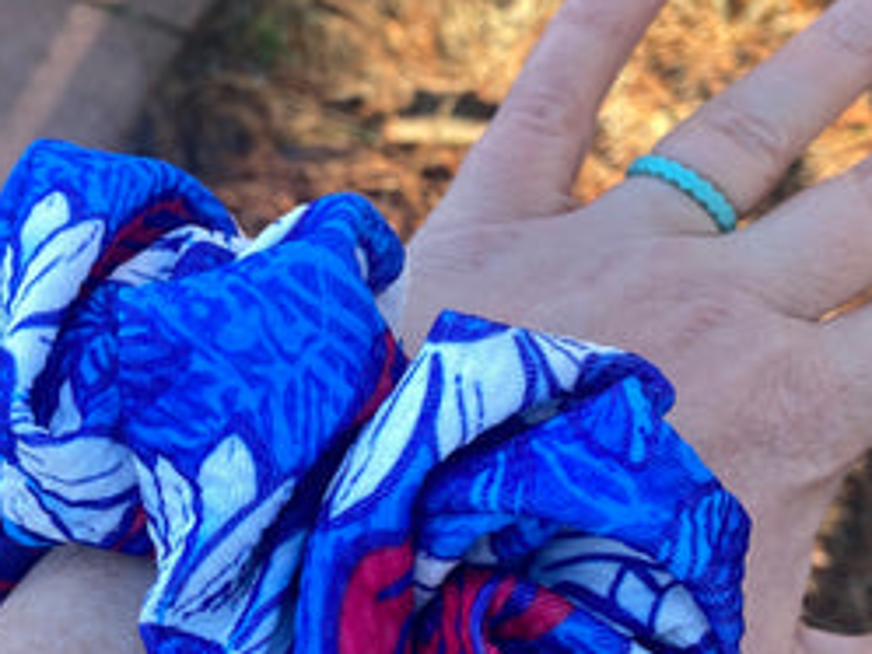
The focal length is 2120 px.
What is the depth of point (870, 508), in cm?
46.2
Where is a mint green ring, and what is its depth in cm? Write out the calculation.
Position in the image: (688, 187)
Edge pixels: (642, 159), (733, 215)
Span in the image = √((733 - 642)² + (215 - 159)²) = 107 px
True span ≈ 2.0 cm
Distance = focal length × true span / span in the image = 2120 × 2.0 / 107 = 39.6 cm
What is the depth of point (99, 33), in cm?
52.1
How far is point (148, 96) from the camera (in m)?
0.52
